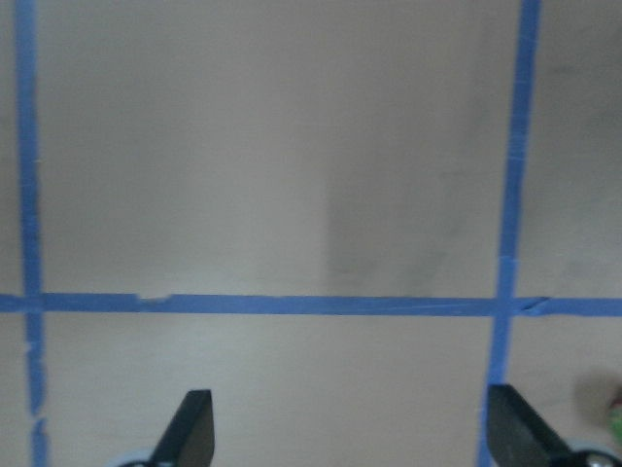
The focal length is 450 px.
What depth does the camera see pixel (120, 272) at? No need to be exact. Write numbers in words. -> twenty-three centimetres
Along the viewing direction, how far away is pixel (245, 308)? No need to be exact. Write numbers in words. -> twenty-three centimetres
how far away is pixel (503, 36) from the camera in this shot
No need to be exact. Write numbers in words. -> twenty-two centimetres
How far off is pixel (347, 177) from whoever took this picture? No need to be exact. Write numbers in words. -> twenty-two centimetres
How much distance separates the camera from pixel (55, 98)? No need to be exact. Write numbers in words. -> twenty-two centimetres
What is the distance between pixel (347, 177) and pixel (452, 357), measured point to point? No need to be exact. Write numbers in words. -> eleven centimetres
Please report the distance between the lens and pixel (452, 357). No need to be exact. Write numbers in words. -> twenty-four centimetres
